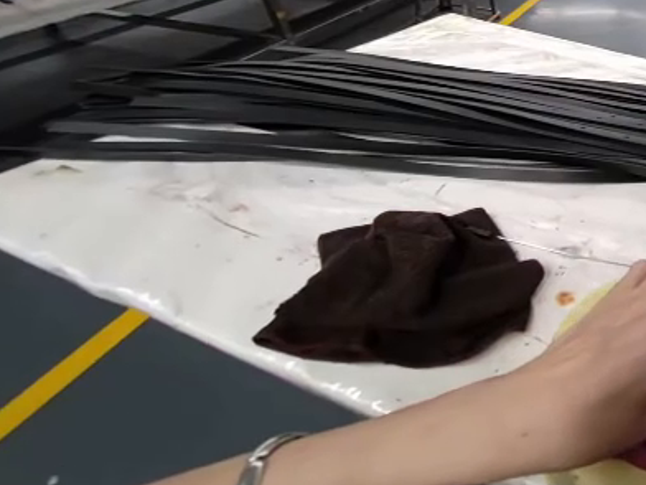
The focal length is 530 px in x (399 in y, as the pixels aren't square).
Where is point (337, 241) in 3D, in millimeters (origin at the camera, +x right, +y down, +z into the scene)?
(5, 1, 532)

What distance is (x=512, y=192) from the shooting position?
516 mm

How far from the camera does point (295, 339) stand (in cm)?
46.3

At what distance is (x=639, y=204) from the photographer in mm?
465

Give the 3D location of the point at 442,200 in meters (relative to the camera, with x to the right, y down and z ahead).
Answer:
(0.084, -0.039, 0.535)

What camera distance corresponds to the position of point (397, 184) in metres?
0.569

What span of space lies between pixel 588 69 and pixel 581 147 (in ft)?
0.809

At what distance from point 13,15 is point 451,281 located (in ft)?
6.037

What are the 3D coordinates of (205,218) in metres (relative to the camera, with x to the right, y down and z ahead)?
(-0.091, -0.031, 0.595)

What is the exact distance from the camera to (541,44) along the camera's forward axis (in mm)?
716

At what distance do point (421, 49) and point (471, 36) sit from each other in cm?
8.5

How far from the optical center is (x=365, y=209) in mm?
556

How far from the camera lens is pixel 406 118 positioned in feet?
2.001

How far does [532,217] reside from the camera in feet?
1.611

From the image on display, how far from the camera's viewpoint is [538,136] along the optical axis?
1.770 ft
